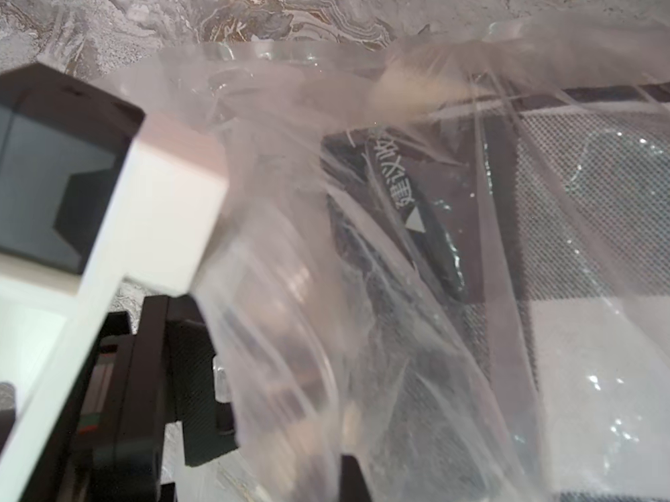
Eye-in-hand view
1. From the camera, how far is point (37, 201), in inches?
3.3 in.
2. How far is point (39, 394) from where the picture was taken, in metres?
0.095 m.
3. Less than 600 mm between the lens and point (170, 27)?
Yes.
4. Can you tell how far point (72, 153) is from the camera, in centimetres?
8.3 cm.
